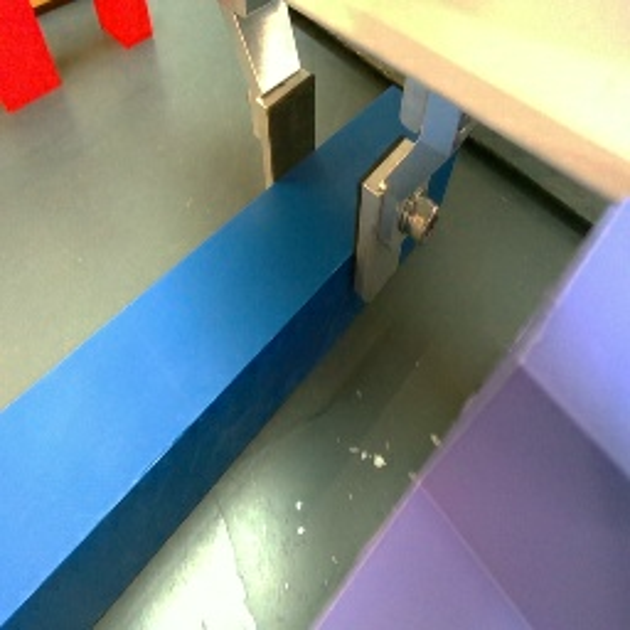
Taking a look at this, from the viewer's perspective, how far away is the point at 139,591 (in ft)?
0.380

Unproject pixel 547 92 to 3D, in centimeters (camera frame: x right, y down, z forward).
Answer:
(3.3, -2.3, 5.2)

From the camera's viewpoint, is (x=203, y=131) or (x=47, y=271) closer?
(x=47, y=271)

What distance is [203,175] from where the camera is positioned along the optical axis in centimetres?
19.5

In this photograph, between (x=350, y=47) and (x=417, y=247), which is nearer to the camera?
(x=417, y=247)

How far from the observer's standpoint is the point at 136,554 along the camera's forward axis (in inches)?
4.26

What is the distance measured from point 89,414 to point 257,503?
58 millimetres

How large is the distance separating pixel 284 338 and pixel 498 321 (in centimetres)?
10.5

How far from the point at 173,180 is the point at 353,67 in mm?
131

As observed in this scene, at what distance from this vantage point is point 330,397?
0.147 meters

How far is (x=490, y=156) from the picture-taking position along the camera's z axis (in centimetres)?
20.9

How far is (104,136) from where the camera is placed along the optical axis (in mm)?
203

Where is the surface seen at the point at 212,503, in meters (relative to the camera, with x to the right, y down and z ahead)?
(-0.032, 0.048, 0.128)

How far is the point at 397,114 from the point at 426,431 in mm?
98

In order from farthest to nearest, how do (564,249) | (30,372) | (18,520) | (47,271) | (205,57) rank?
1. (205,57)
2. (564,249)
3. (47,271)
4. (30,372)
5. (18,520)

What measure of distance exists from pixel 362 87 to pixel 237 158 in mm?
91

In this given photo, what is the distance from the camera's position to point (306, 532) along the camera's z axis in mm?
126

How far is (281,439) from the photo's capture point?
0.139m

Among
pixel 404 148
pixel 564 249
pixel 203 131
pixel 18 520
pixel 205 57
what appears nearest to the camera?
pixel 18 520

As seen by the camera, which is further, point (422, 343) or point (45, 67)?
point (45, 67)

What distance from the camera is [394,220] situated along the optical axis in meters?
0.111

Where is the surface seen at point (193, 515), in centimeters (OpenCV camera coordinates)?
(-3.8, 5.0, 12.6)

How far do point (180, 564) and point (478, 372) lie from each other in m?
0.123
